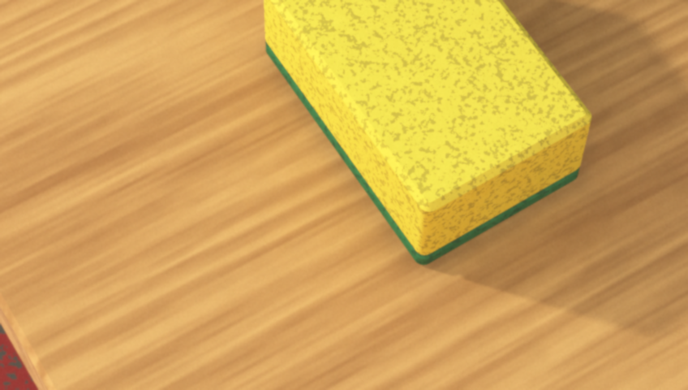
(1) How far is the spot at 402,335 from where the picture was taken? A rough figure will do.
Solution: About 625 mm
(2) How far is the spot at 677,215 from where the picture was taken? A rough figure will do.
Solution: About 644 mm
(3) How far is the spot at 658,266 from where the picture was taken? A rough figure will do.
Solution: About 636 mm
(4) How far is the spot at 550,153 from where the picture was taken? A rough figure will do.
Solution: About 619 mm
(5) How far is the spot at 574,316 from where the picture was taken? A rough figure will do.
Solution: About 628 mm
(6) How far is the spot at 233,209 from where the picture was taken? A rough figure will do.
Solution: About 643 mm
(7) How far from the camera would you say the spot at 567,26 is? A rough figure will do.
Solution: About 675 mm
